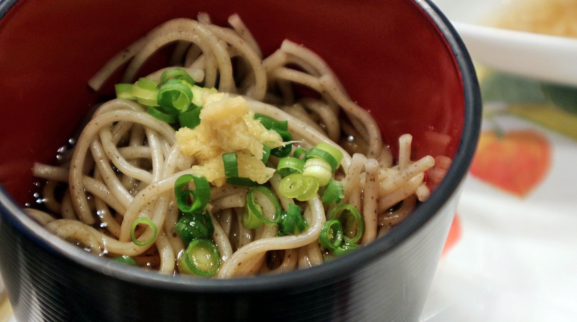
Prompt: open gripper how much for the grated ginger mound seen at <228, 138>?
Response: 1.8 centimetres.

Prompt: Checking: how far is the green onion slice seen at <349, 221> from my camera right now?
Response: 14.1 centimetres.

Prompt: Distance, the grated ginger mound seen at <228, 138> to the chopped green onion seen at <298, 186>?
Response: 1.6 centimetres.

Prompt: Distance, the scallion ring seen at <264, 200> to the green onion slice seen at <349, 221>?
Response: 1.7 centimetres.

